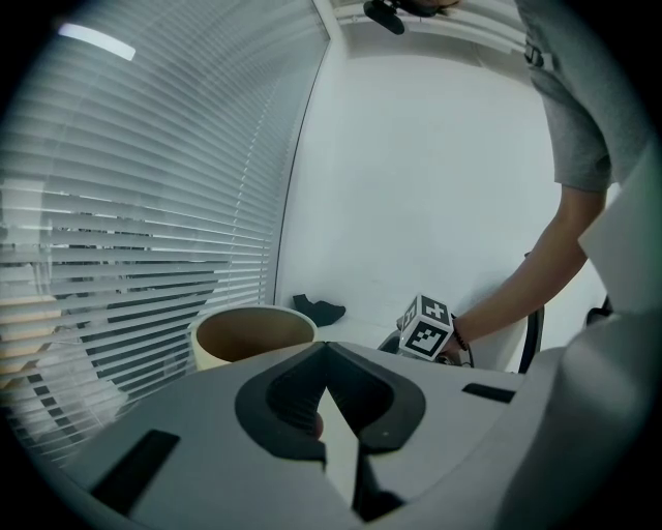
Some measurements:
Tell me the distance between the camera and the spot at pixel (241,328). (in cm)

About 25.4 cm from the camera.

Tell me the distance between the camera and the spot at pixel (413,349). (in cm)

About 21.8 cm from the camera.

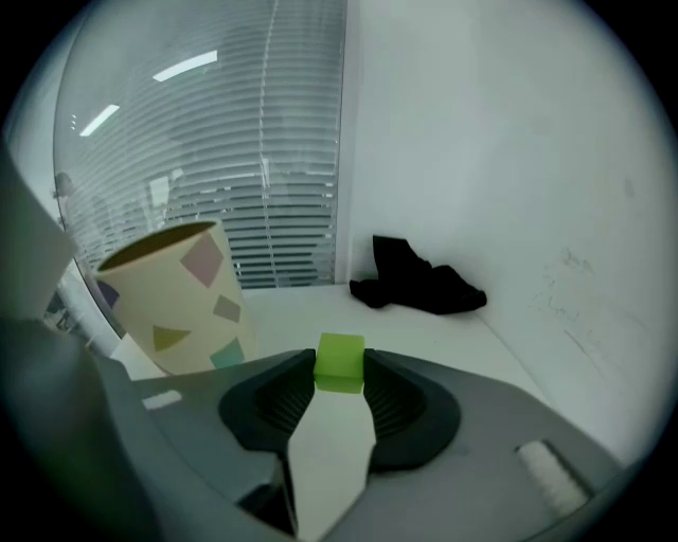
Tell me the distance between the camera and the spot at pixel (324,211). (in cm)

About 34.2 cm from the camera.

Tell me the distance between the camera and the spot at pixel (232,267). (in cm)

About 19.6 cm from the camera.

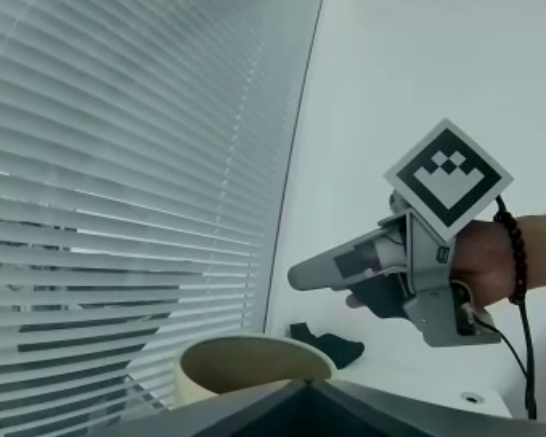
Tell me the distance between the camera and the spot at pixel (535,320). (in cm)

About 36.9 cm from the camera.

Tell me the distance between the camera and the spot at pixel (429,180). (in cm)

About 14.9 cm from the camera.

